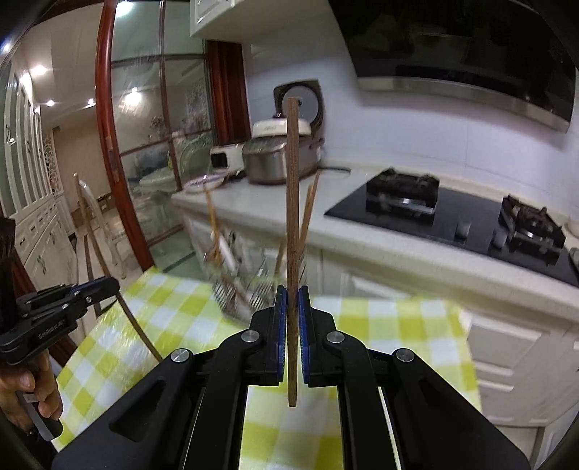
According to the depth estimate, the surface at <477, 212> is forty-nine centimetres from the camera.
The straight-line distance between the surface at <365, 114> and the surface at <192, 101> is ninety-four centimetres.
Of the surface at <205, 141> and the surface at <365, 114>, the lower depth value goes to the surface at <365, 114>.
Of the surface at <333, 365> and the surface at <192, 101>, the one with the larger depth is the surface at <192, 101>.
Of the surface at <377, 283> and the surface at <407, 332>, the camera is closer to the surface at <407, 332>.
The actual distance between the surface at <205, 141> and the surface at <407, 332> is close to one hundred thirty-four centimetres.
